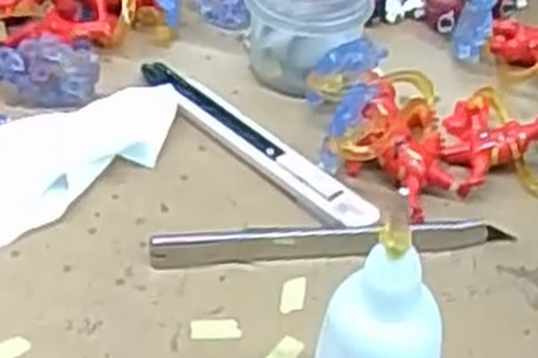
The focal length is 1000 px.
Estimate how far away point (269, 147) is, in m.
0.392
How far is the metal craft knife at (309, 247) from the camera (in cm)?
36.9
